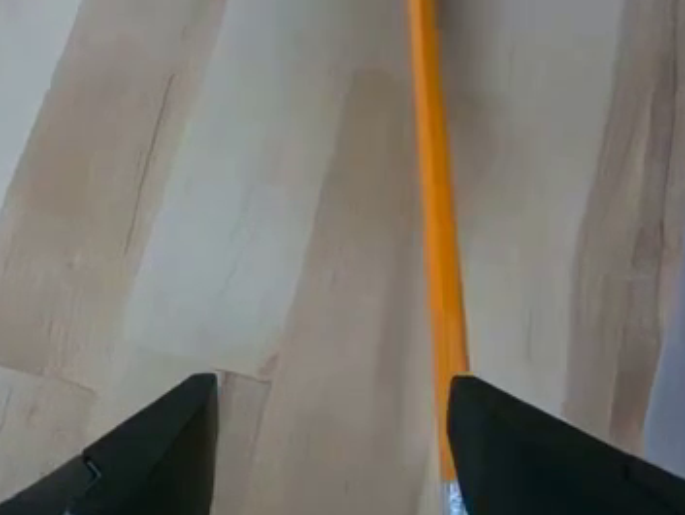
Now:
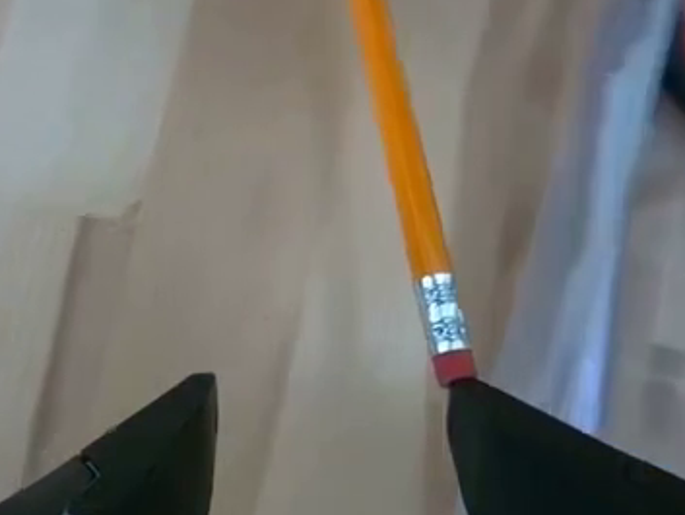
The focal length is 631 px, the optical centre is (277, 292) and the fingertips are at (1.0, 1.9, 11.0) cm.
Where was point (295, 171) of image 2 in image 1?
[415, 334]
